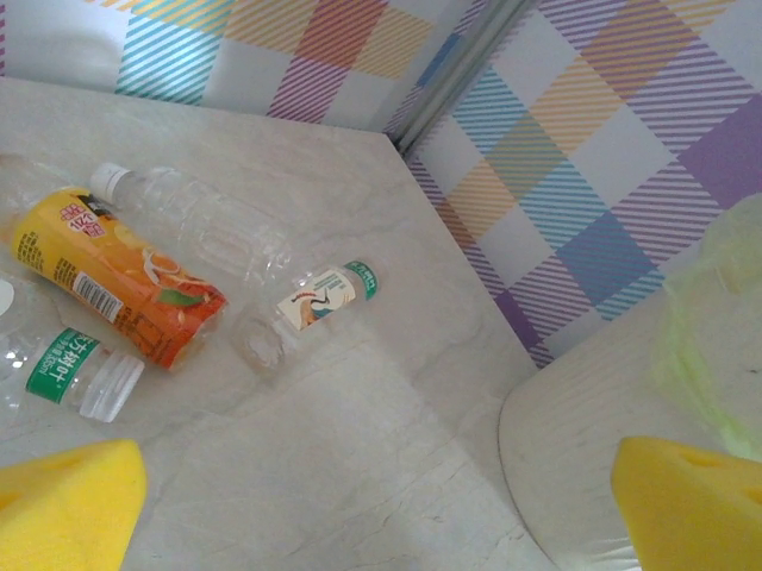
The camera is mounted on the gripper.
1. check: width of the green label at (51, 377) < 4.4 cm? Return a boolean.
True
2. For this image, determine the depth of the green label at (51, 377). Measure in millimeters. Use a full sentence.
The green label at (51, 377) is at a depth of 249 mm.
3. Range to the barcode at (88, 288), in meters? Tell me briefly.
The barcode at (88, 288) sits 0.289 m from the camera.
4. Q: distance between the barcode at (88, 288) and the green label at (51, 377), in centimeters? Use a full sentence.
The barcode at (88, 288) and the green label at (51, 377) are 6.3 cm apart.
